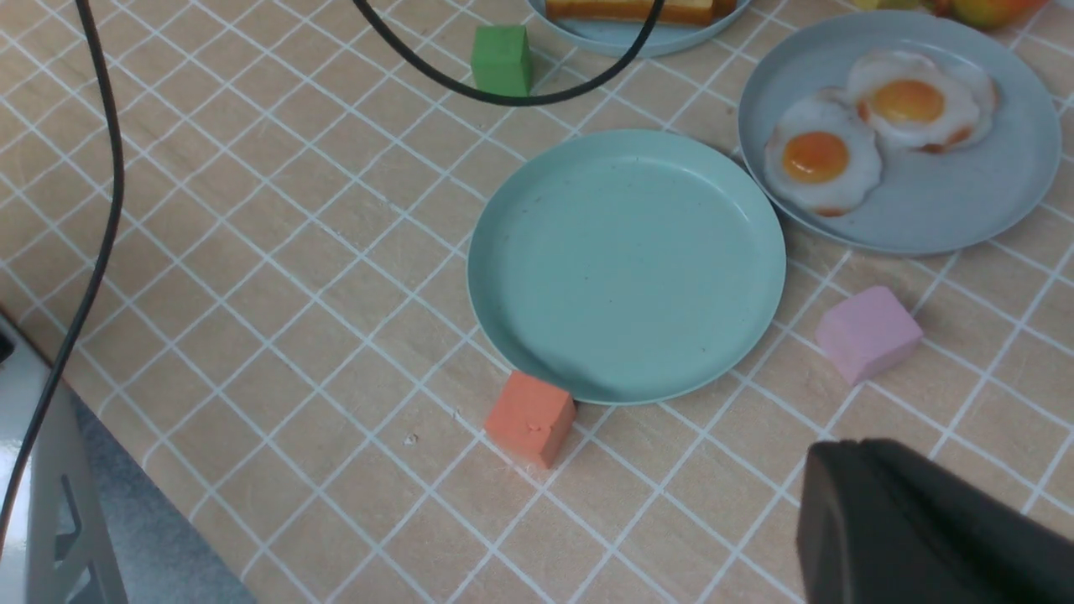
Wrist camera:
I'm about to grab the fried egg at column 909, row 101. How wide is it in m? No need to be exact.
0.09 metres.
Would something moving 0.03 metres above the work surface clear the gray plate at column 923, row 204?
Yes.
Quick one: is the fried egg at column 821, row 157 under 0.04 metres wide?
No.
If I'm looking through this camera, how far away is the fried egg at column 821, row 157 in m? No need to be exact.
0.47 metres.
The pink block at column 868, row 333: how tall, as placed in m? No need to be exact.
0.03 metres.
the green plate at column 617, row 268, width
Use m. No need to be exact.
0.19 metres.
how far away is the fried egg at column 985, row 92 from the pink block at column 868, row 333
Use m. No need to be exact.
0.20 metres.
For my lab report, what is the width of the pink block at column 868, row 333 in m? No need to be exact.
0.05 metres.
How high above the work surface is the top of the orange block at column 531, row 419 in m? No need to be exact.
0.03 metres.
